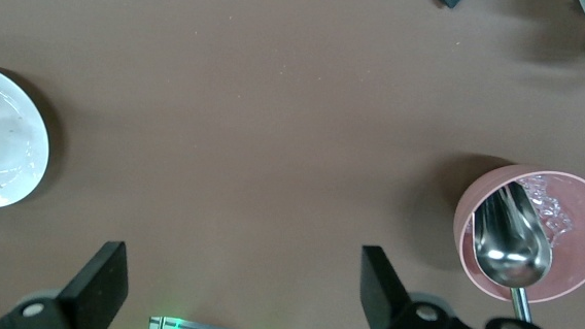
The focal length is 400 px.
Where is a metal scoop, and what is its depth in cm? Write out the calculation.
Location: (528, 237)
Endpoints: (483, 271), (546, 239)
Span in the image = √((546 − 483)² + (271 − 239)²) = 71 px
Actual span ≈ 9.5 cm
Distance = focal length × actual span ÷ span in the image = 400 × 9.5 ÷ 71 = 53.5 cm
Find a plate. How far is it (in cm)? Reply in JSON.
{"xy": [4, 144], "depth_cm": 59.8}
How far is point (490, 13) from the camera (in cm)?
53.5
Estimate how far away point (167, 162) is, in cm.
60.5
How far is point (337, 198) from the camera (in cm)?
61.2
